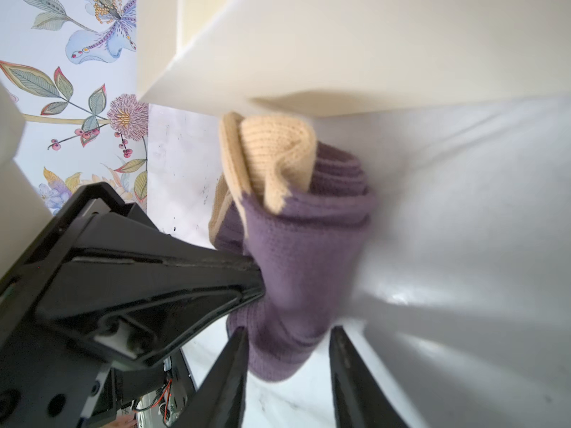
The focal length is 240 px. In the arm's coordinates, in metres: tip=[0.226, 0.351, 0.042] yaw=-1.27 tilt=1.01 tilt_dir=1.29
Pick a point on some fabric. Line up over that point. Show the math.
Fabric: at (284, 324)
Spot straight below the gripper: (295, 336)
Offset right in the picture ≈ -0.003 m
Offset up in the picture ≈ 0.004 m
Picture right, in the arm's axes = (cos(yaw), sin(yaw)) = (cos(-1.27), sin(-1.27)) = (0.296, -0.955)
Picture up, in the arm's axes = (-sin(yaw), cos(yaw)) = (0.955, 0.296)
Move = offset right × picture right + offset up × picture up = -0.003 × (0.296, -0.955) + 0.004 × (0.955, 0.296) = (0.003, 0.004) m
New position = tip + move = (0.226, 0.351) + (0.003, 0.004) = (0.229, 0.355) m
Distance to move = √(0.003² + 0.004²) = 0.005 m
Already lined up (within 0.02 m)? 0.005 < 0.02, so yes
